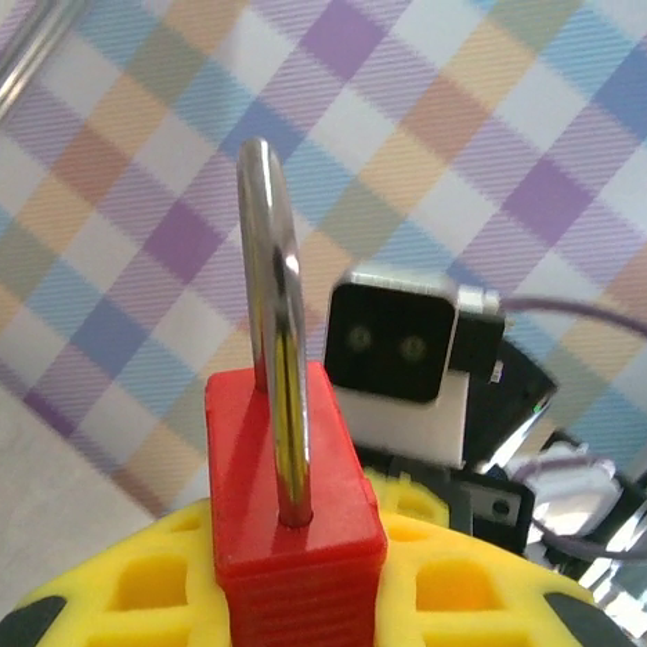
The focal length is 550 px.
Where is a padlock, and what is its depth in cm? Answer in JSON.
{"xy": [297, 528], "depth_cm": 6.6}
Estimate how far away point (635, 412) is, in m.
0.72
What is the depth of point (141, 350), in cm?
77.8
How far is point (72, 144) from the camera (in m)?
0.77
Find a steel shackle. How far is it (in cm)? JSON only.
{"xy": [275, 310], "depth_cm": 5.9}
